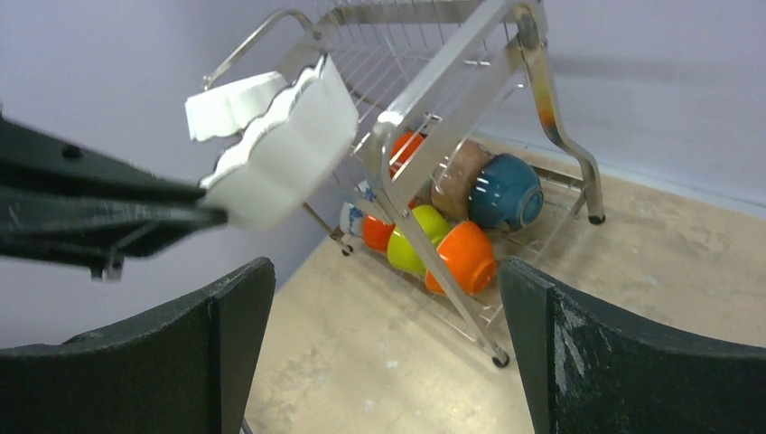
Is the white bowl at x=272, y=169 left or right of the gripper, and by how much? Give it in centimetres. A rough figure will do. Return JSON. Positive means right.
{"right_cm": -6}
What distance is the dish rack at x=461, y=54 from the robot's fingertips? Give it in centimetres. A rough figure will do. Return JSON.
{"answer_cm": 19}
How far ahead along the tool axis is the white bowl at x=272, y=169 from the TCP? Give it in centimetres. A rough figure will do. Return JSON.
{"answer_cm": 8}
